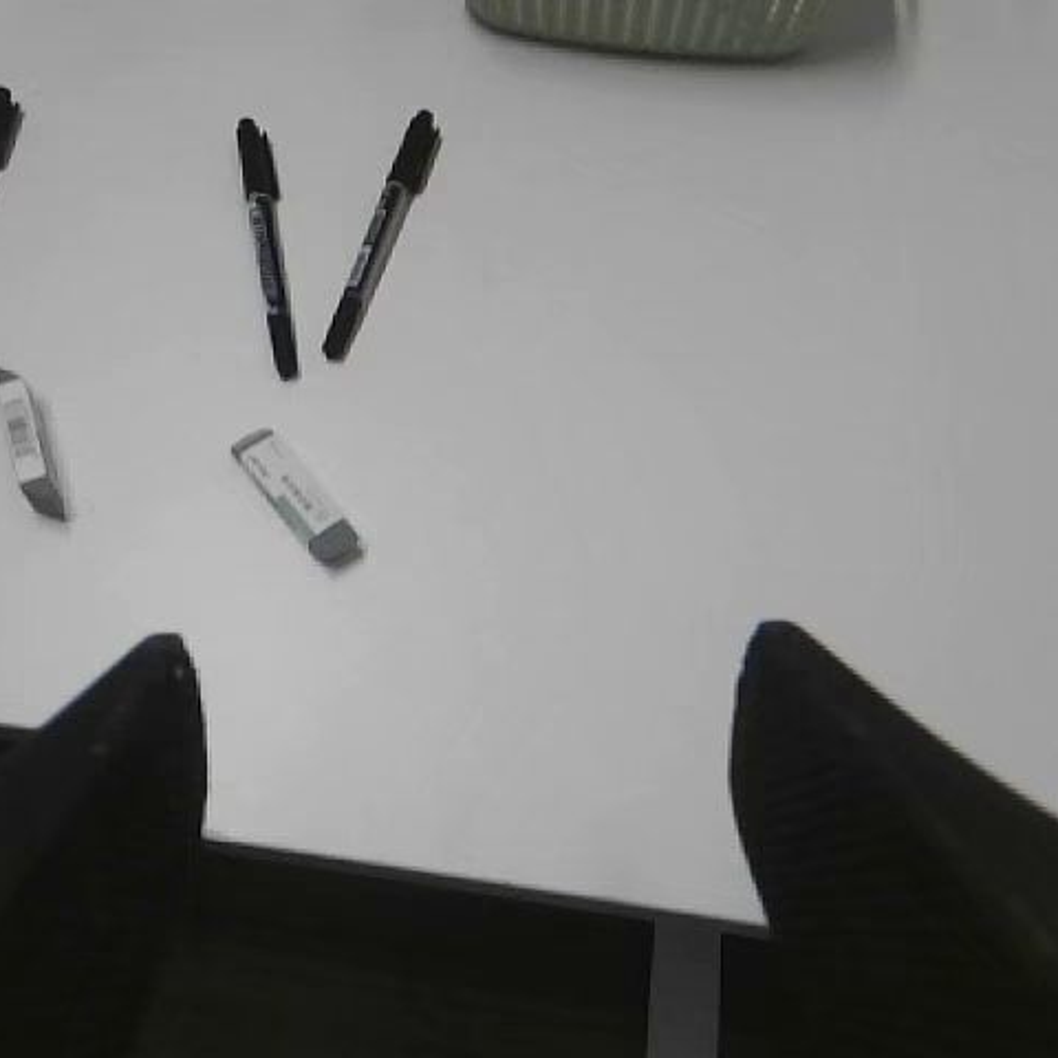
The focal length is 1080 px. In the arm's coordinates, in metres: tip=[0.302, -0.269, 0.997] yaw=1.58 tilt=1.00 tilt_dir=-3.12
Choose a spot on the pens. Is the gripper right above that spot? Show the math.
Pens: at (263, 243)
Going straight down, the gripper lands at: (489, 999)
Offset right in the picture: about -0.083 m
Offset up in the picture: about 0.273 m
Picture right, in the arm's axes = (cos(yaw), sin(yaw)) = (cos(1.58), sin(1.58)) = (-0.009, 1.000)
Picture up, in the arm's axes = (-sin(yaw), cos(yaw)) = (-1.000, -0.009)
Move = offset right * picture right + offset up * picture up = -0.083 * (-0.009, 1.000) + 0.273 * (-1.000, -0.009) = (-0.272, -0.085) m
Goal = tip + move = (0.302, -0.269) + (-0.272, -0.085) = (0.030, -0.354) m
Distance to move = sqrt((-0.272)^2 + (-0.085)^2) = 0.285 m
Lined up (within 0.02 m)? 0.285 >= 0.02, so no
